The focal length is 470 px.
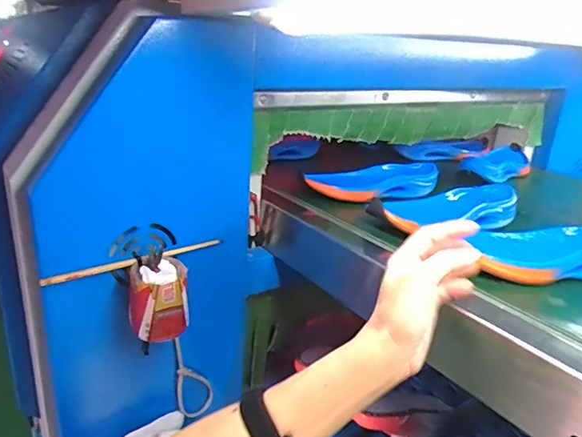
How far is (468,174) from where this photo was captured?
929 mm

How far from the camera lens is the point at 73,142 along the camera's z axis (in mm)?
515

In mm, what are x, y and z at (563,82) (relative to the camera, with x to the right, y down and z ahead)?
(580, -291, 1033)

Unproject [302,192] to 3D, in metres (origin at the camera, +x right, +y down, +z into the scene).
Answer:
(0.019, -0.044, 0.794)

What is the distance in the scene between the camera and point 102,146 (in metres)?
0.545

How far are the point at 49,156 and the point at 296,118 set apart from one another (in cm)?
35.1

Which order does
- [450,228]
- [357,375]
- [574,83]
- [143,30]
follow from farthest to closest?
[574,83]
[143,30]
[450,228]
[357,375]

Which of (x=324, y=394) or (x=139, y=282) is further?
(x=139, y=282)

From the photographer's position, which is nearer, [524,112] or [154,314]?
[154,314]

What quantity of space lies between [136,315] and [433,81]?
0.697 metres

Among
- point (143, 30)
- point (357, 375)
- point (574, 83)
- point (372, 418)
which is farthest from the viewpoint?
point (574, 83)

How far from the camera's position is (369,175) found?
2.600 feet

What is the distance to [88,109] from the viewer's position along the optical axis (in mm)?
526

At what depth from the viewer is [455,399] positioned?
1005mm

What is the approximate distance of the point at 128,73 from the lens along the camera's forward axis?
0.523 m

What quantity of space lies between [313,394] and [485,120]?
31.49 inches

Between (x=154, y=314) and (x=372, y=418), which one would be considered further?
(x=372, y=418)

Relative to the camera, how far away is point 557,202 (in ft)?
3.713

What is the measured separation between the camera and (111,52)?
0.548 metres

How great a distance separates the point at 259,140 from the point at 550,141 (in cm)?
76.4

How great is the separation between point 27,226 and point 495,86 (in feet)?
3.004

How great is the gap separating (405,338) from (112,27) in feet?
1.520

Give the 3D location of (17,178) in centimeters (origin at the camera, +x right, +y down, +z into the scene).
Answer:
(-31.5, -4.6, 52.7)
